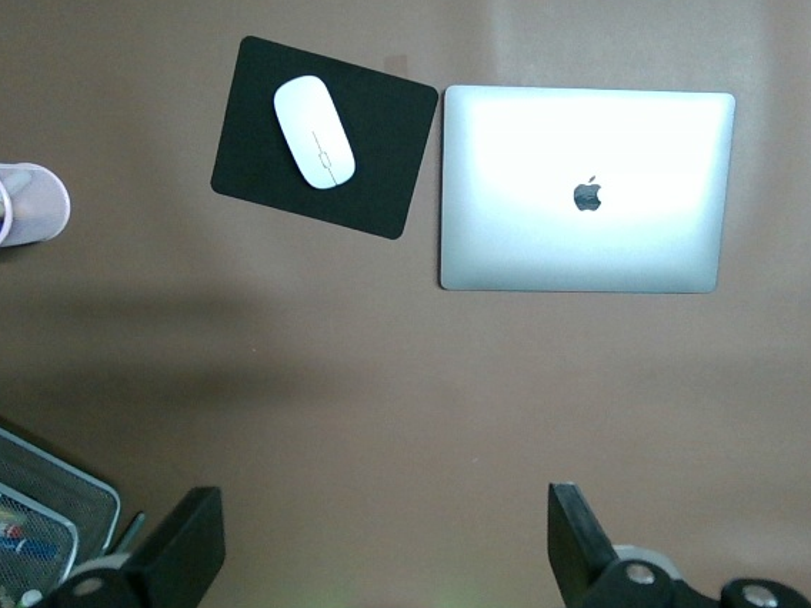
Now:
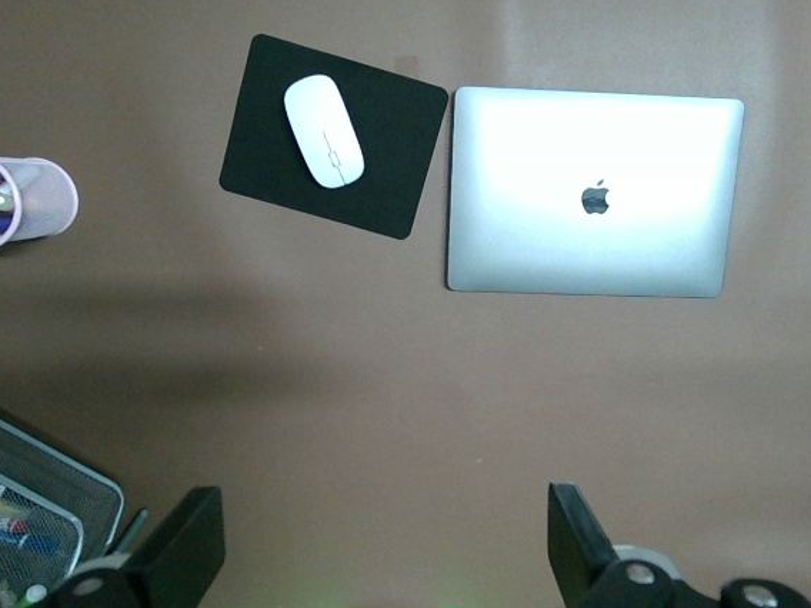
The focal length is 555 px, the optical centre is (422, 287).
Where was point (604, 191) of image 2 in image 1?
[596, 188]
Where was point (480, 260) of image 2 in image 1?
[473, 258]
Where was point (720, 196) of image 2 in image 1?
[713, 191]
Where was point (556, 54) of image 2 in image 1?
[545, 52]
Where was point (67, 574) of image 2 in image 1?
[63, 577]
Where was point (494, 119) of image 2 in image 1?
[485, 117]
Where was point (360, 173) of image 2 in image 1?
[351, 173]
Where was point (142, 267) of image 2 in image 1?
[135, 271]
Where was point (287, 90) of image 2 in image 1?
[277, 92]
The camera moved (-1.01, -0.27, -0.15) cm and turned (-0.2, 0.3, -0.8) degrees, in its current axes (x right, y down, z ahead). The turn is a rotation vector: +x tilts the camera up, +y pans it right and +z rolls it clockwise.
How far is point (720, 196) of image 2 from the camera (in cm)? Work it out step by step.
In image 1: (713, 191)
Lens distortion: small
With the camera's turn undone = (713, 191) rotated by (0.2, -0.3, 0.8) degrees = (711, 193)
Disparity in x = 711 - 720 = -9 px, too small to triangulate
Depth: about 59.0 cm
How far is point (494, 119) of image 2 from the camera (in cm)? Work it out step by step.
In image 1: (485, 117)
Lens distortion: small
With the camera's turn undone = (485, 117) rotated by (0.2, -0.3, 0.8) degrees = (485, 116)
Disparity in x = 485 - 494 = -9 px, too small to triangulate
Depth: about 57.0 cm
